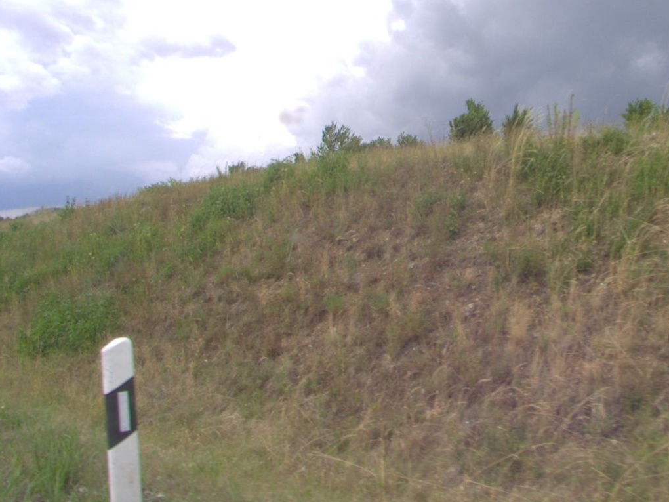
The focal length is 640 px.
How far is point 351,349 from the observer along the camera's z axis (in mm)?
7349

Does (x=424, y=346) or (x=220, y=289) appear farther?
(x=220, y=289)

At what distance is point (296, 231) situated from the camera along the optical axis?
419 inches

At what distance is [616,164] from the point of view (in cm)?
798

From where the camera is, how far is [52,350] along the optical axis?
11070mm

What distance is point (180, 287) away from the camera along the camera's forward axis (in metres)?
11.4

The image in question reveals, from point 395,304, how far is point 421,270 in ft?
2.38

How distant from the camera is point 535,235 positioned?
294 inches

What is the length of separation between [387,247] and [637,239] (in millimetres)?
3623

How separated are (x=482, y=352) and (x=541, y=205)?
2609 millimetres

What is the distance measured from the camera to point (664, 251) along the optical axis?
619cm

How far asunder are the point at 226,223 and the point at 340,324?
16.5 feet

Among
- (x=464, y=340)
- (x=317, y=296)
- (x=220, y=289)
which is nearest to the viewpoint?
(x=464, y=340)

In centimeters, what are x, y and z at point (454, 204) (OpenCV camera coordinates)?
(166, -62, 876)

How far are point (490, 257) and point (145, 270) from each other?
772cm

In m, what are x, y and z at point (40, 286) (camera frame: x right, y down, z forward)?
(-6.15, 0.72, 15.11)

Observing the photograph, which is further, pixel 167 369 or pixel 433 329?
pixel 167 369

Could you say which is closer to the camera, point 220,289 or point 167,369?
point 167,369

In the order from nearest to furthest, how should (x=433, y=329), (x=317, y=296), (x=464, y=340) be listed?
(x=464, y=340) → (x=433, y=329) → (x=317, y=296)

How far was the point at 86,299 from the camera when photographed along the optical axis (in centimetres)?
1286

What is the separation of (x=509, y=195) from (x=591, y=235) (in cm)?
160

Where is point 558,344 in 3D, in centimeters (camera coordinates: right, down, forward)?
(211, 85, 583)

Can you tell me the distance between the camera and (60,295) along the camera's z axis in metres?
13.5
